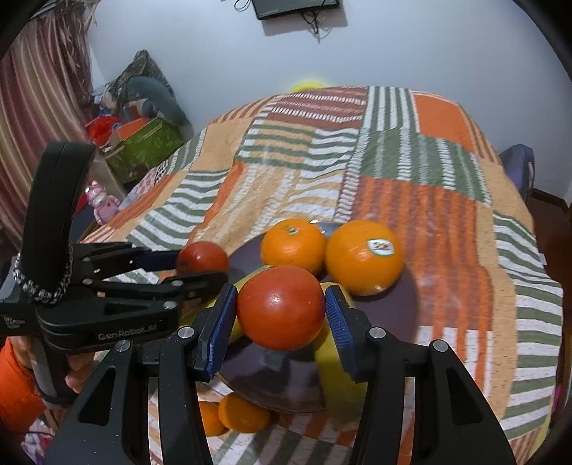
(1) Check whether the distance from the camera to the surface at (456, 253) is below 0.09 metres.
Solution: no
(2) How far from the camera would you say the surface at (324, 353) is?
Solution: 0.121 metres
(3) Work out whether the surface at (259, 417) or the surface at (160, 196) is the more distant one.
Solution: the surface at (160, 196)
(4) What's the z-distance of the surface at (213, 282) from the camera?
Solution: 0.159 metres
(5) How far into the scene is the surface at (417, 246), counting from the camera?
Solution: 0.199 metres
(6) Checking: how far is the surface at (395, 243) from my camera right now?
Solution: 0.156 metres
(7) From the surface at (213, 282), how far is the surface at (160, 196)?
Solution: 0.311 metres
